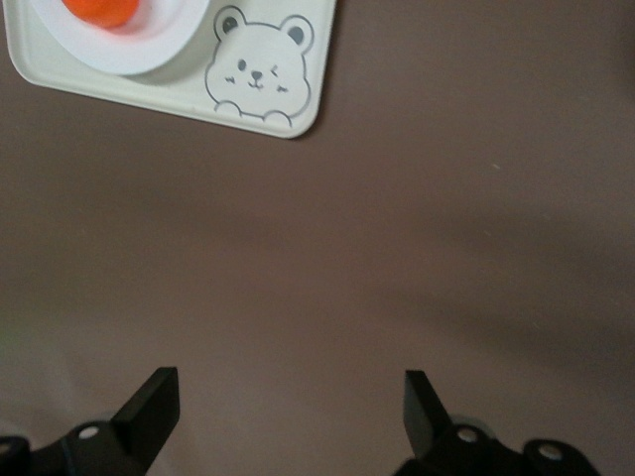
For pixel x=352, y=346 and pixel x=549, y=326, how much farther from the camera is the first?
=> 68 mm behind.
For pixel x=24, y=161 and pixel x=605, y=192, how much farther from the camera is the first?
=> 173 mm behind.
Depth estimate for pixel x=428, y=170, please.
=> Around 369 mm.
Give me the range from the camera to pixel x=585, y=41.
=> 307 mm, roughly.
